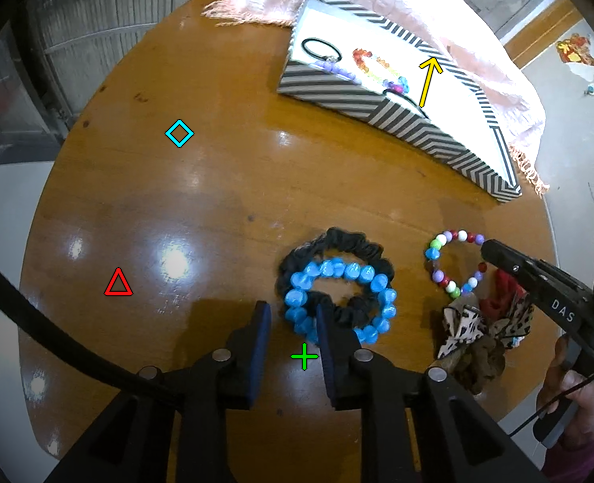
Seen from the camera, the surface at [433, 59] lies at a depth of 26.4cm.
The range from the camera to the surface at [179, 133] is 13.9cm.
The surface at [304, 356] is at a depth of 12.9cm.
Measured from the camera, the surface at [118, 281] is 10.8cm away.
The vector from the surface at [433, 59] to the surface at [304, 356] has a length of 44.0cm.
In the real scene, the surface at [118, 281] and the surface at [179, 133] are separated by 10.1cm, point to point.
